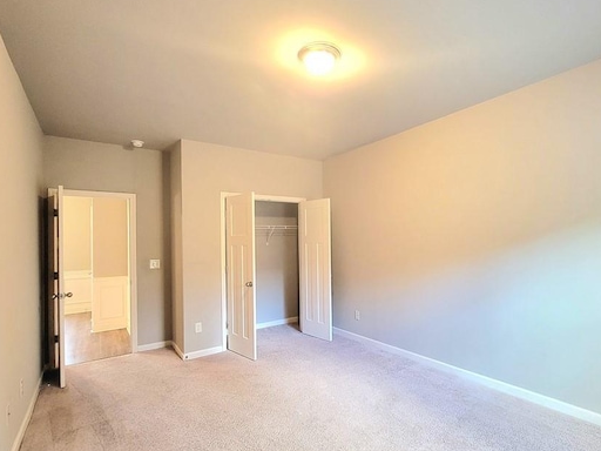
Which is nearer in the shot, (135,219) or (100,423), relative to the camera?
(100,423)

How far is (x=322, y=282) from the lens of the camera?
15.6 feet

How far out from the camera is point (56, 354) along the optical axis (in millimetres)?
3631

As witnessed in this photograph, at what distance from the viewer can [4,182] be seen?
2296 mm

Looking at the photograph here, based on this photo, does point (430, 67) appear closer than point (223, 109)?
Yes

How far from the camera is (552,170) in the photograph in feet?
8.47

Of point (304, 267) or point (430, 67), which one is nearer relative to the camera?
point (430, 67)

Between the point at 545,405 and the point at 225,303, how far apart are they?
3482mm

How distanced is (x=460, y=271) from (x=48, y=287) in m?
4.32

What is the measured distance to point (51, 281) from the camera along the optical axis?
3.78 meters

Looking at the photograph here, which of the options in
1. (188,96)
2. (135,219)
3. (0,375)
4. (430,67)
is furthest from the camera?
(135,219)

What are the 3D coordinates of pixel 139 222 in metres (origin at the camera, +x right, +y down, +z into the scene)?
(-2.03, -0.03, 4.51)

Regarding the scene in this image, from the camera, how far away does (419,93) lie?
289 cm

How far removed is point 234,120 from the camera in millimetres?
3576

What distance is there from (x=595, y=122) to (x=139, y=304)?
4978 millimetres

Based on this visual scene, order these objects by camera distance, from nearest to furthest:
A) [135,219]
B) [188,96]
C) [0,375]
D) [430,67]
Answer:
[0,375]
[430,67]
[188,96]
[135,219]

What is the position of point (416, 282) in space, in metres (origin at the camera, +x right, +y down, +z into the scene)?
(1.29, 0.63, 3.70)

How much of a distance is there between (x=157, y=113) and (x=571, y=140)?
3532mm

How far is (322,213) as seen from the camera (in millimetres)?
4735

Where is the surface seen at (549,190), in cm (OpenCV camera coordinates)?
(199, -28, 259)

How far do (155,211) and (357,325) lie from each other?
3.07 meters

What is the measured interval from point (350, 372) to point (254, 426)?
1260mm

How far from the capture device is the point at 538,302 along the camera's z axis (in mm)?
2639
